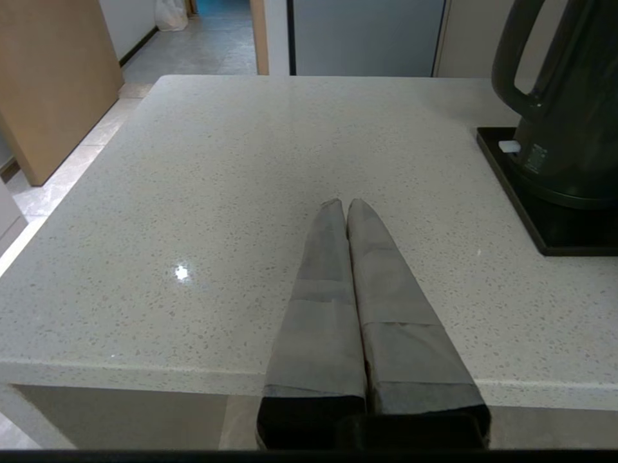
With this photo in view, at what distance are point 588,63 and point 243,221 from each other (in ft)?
1.183

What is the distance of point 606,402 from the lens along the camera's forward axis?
320 mm

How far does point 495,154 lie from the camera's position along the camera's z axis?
51.9 centimetres

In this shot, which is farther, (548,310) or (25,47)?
(25,47)

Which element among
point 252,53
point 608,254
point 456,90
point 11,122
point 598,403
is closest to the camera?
point 598,403

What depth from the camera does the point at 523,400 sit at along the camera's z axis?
322 mm

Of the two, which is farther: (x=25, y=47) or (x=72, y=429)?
(x=25, y=47)

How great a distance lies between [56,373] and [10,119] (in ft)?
5.165

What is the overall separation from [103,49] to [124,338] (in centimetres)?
230.9

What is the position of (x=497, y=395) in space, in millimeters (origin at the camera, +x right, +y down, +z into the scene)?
(145, 127, 322)

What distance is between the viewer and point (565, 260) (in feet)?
1.336

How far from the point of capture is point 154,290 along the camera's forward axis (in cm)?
38.7

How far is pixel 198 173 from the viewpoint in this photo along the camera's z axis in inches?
20.44

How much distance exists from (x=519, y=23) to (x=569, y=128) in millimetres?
113

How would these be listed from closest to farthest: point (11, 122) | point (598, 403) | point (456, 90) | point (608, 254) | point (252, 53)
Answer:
1. point (598, 403)
2. point (608, 254)
3. point (456, 90)
4. point (11, 122)
5. point (252, 53)

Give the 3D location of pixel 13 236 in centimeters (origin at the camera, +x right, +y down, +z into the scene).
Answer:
(-106.3, 1.7, 148.3)

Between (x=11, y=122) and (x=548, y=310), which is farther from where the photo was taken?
(x=11, y=122)

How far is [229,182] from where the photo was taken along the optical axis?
505mm

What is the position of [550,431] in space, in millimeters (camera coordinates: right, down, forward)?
(621, 516, 1065)

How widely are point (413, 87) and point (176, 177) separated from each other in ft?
1.342

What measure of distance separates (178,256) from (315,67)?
1503mm

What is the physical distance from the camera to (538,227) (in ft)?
1.390

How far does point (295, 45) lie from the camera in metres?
1.684
